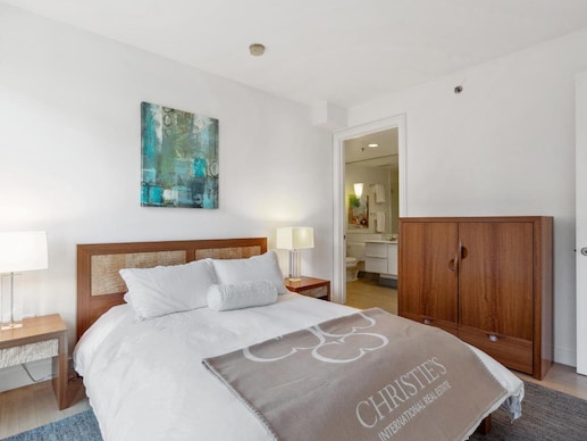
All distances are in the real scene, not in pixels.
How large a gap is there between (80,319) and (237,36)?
253 cm

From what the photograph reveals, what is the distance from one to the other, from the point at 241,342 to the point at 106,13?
8.09 feet

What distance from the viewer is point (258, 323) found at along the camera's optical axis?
6.66ft

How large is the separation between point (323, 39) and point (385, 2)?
0.57 metres

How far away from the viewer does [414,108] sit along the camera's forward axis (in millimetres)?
3790

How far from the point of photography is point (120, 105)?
2.69 metres

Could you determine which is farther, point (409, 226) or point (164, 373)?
point (409, 226)

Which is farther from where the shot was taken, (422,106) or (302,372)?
(422,106)

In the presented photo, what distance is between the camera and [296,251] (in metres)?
3.87

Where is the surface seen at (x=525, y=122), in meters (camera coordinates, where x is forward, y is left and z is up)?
(3.10, -2.04, 0.87)

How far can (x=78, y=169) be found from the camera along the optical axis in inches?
97.5

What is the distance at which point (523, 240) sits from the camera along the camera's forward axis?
8.90 ft

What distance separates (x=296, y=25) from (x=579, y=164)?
2.41m

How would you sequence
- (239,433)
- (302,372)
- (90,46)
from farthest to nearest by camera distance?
1. (90,46)
2. (302,372)
3. (239,433)

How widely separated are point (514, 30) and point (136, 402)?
141 inches

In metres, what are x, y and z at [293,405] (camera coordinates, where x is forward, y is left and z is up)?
(1.15, 0.00, -0.64)

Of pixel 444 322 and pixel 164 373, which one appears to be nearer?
pixel 164 373

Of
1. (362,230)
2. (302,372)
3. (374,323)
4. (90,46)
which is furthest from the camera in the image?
(362,230)

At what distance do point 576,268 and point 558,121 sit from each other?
4.01ft

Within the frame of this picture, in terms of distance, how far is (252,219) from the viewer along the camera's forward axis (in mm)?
3595

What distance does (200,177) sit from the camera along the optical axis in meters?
3.13

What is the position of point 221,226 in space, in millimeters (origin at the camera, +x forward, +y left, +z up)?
(3322, 728, -64)

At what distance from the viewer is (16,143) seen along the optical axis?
7.27 ft
